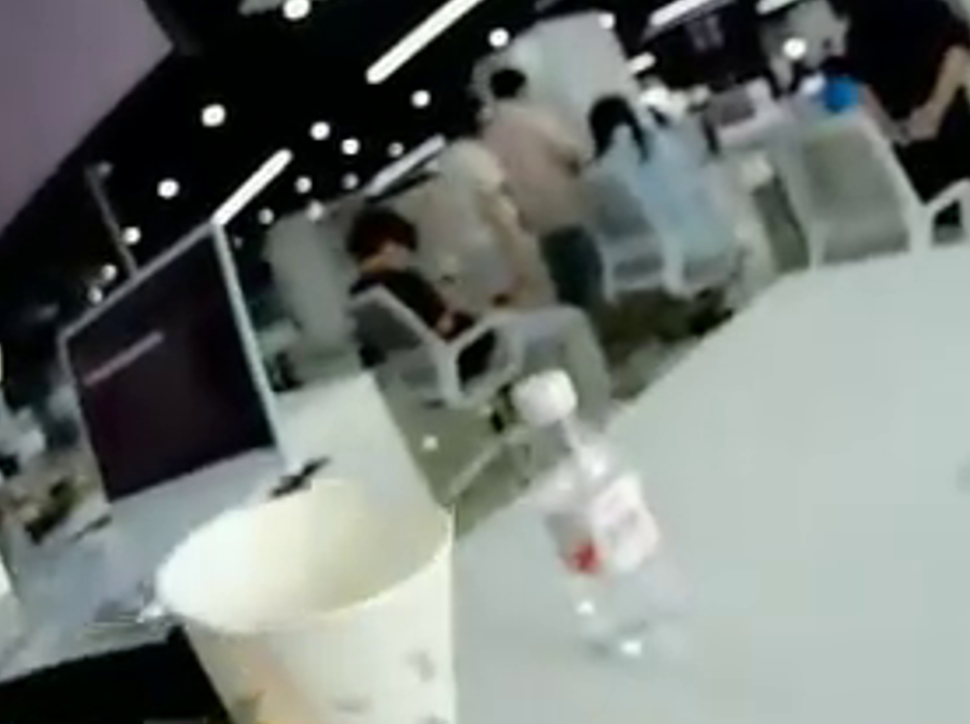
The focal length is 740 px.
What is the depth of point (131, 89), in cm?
50.6
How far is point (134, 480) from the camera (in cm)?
78.2
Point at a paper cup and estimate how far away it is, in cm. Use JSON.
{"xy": [257, 603], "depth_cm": 17.7}
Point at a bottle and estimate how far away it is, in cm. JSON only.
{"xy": [593, 501], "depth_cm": 39.7}
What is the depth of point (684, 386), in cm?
84.8
